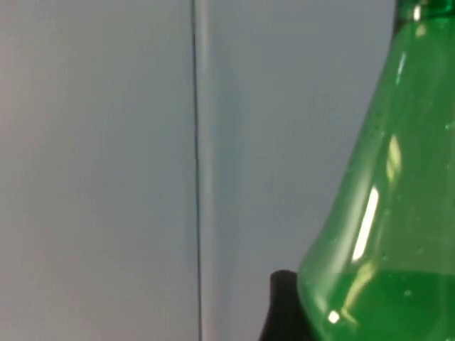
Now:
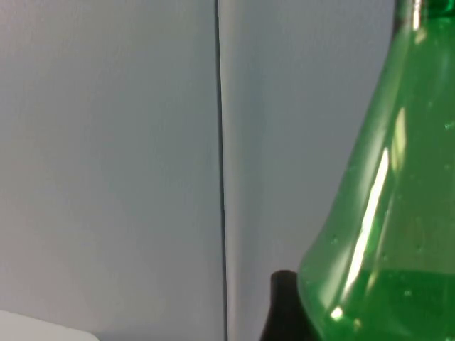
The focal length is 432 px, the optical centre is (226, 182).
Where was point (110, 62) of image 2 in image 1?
[120, 280]
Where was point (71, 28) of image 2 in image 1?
[94, 254]
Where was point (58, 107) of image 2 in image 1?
[79, 304]
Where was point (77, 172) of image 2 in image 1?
out of view
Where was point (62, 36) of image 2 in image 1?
[87, 258]
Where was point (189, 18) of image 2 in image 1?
[176, 262]
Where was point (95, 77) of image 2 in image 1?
[109, 288]
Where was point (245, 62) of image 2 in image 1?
[212, 296]
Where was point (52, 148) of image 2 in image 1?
[72, 331]
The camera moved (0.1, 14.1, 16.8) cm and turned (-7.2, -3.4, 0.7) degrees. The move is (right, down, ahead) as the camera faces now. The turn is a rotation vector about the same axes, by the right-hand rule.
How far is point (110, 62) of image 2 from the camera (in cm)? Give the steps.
Match in image 1: (120, 280)
Lens distortion: small
Without the rotation = (120, 280) rotated by (7.2, 3.4, -0.7) degrees = (150, 224)
Disparity in y = 224 − 62 = 162 px
Pixels from centre = 224 − 182 = 42 px
Depth = (focal length × move down − pixels from centre × move ahead) ÷ disparity = (432 × 14.1 − 42 × 16.8) ÷ 162 = (6091.2 − 705.6) ÷ 162 = 5385.6 ÷ 162 = 33.2 cm
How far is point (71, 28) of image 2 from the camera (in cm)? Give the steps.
Match in image 1: (94, 254)
Lens distortion: small
Without the rotation = (94, 254) rotated by (7.2, 3.4, -0.7) degrees = (124, 200)
Disparity in y = 200 − 28 = 172 px
Pixels from centre = 200 − 182 = 18 px
Depth = (focal length × move down − pixels from centre × move ahead) ÷ disparity = (432 × 14.1 − 18 × 16.8) ÷ 172 = (6091.2 − 302.4) ÷ 172 = 5788.8 ÷ 172 = 33.7 cm
